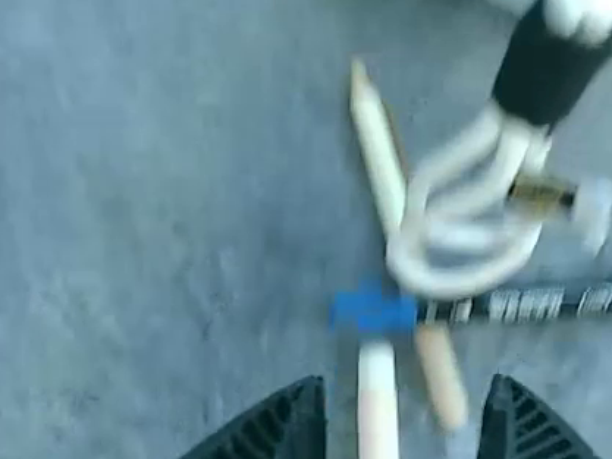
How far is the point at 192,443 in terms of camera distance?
0.674ft

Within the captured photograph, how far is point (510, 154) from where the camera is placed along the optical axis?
156 mm

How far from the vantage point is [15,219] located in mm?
240

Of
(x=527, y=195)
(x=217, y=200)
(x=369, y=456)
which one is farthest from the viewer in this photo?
(x=217, y=200)

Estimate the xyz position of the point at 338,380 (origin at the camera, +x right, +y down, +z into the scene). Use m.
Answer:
(0.010, 0.049, 0.212)

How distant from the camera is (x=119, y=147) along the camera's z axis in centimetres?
25.2

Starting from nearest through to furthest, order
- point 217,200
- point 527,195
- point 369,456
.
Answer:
point 527,195, point 369,456, point 217,200

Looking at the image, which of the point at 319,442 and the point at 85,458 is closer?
the point at 319,442

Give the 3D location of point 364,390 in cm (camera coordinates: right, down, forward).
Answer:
(1.8, 5.1, 20.5)

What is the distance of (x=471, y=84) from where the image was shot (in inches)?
10.31

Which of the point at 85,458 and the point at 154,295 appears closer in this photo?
the point at 85,458

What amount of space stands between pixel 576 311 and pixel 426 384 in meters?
0.06

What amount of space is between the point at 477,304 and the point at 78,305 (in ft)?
0.43

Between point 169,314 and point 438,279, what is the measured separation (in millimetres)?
90

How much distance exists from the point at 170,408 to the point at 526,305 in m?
0.12

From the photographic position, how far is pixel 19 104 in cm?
26.0

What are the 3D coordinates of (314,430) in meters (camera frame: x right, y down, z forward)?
(0.002, 0.036, 0.117)

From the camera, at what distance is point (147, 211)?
9.45 inches

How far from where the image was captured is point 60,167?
249 millimetres

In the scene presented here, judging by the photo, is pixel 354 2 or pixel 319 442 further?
pixel 354 2

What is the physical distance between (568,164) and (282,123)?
11.0 centimetres

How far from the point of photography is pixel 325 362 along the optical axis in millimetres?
215

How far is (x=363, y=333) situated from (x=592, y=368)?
78mm
